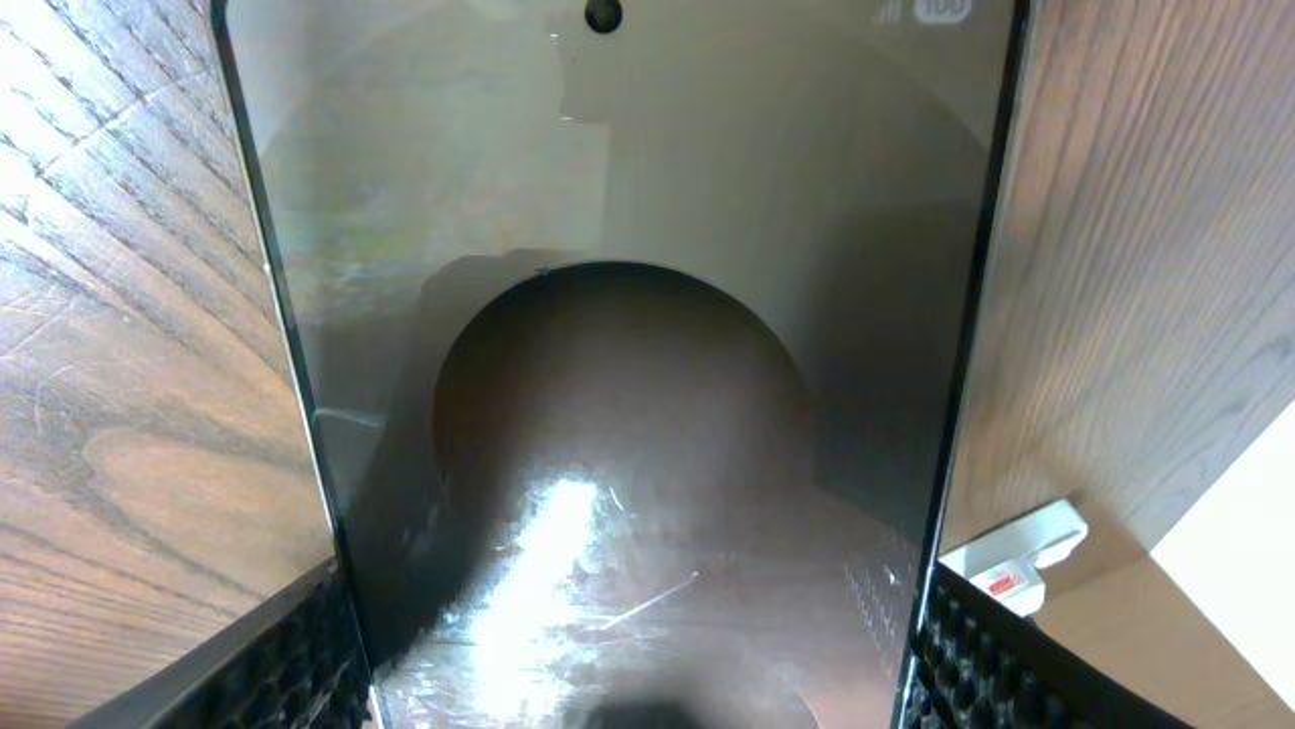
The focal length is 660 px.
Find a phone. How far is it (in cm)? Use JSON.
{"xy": [628, 209], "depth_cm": 7.1}
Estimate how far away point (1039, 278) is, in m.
0.261
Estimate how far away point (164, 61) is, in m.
0.113
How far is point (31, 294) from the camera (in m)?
0.135
